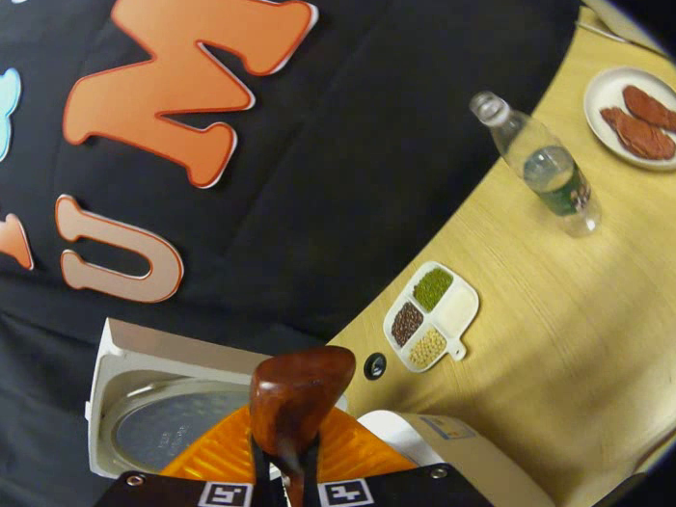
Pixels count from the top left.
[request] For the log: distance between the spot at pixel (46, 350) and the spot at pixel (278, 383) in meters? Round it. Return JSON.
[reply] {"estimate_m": 0.76}
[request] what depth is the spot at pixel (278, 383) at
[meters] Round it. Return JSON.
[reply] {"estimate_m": 0.08}
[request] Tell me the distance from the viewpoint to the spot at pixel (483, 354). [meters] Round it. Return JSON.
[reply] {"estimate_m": 0.36}
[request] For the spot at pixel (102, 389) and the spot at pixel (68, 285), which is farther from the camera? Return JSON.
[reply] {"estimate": "spot at pixel (68, 285)"}
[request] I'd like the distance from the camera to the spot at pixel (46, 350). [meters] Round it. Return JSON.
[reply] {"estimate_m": 0.43}
